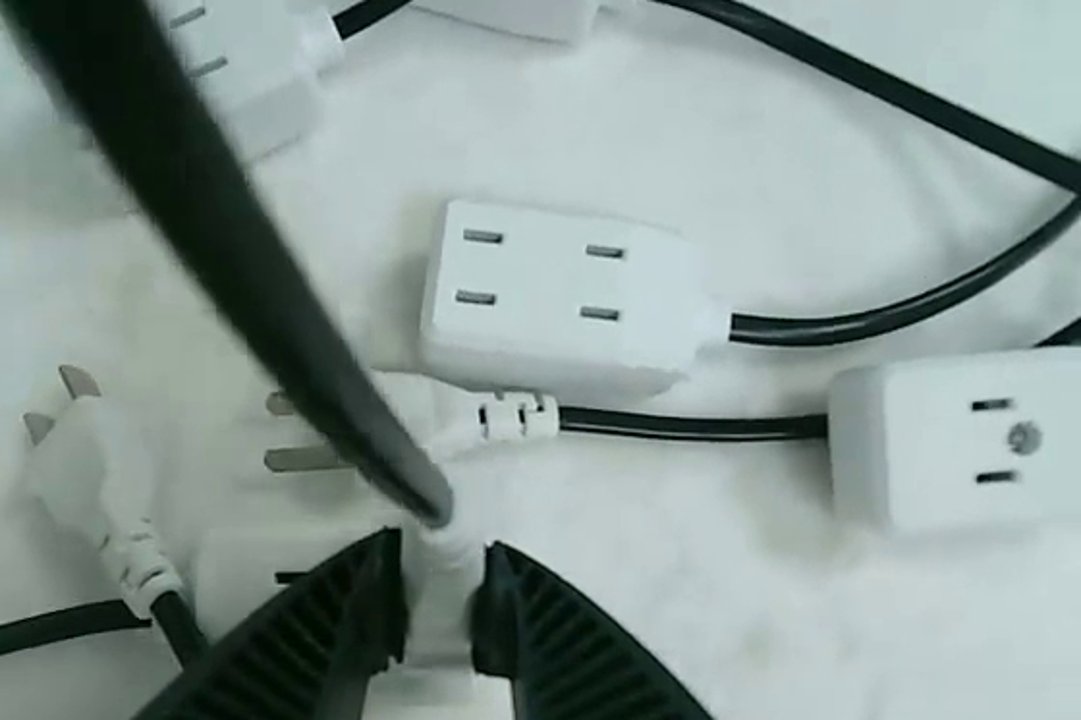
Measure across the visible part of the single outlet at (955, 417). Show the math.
Physical span: about 3.0 cm
Opposite edges: (950, 358), (966, 529)
Apparent span = sqrt((966 - 950)^2 + (529 - 358)^2) = 172 px
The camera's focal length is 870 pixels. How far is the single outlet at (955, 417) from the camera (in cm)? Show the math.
Distance = focal length * physical span / apparent span = 870 * 3.0 / 172 = 15.2 cm
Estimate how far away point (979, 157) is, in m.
0.176
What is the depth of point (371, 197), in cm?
17.8
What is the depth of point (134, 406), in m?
0.172
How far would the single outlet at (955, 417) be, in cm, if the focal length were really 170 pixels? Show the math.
Distance = focal length * physical span / apparent span = 170 * 3.0 / 172 = 3.0 cm
